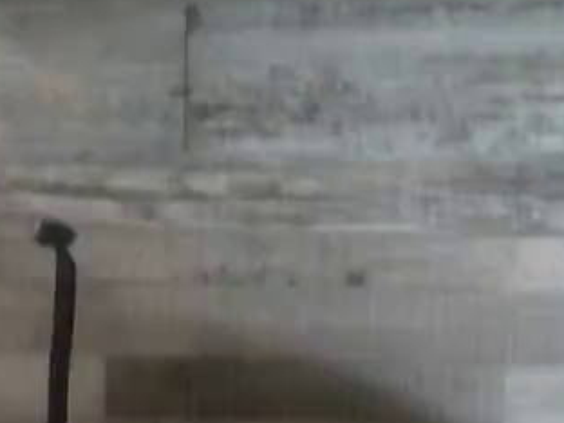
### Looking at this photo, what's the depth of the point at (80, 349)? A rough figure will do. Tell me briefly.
97 centimeters, roughly.

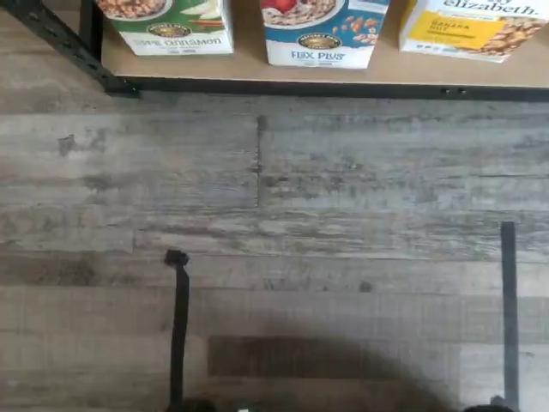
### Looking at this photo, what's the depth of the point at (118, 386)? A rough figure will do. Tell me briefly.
74 centimeters, roughly.

